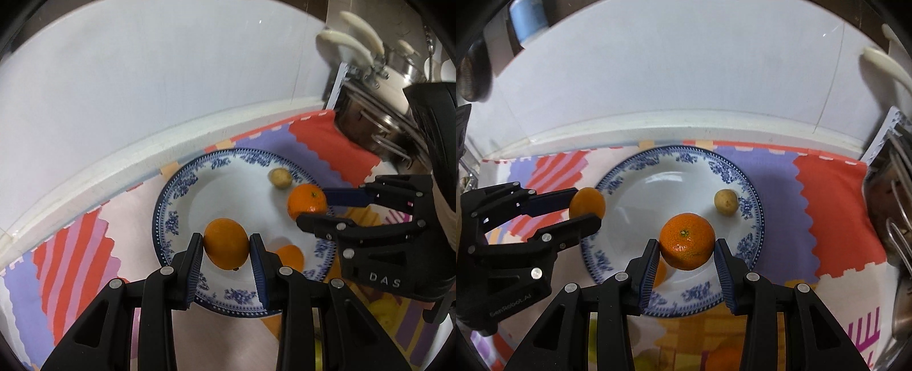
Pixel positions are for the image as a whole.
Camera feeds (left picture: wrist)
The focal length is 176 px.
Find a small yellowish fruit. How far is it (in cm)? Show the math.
Location: (280, 178)
Edge pixels: (275, 168), (286, 189)
Span in the image = sqrt((286 - 275)^2 + (189 - 168)^2) = 24 px
Physical span ≈ 3.1 cm
Depth = focal length * physical span / span in the image = 176 * 3.1 / 24 = 22.7 cm
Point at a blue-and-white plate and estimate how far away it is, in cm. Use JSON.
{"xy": [182, 182], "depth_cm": 21.9}
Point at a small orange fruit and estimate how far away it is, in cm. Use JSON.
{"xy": [289, 258], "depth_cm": 14.9}
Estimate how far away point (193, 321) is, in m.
0.135
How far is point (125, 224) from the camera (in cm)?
19.0
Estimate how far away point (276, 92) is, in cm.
26.5
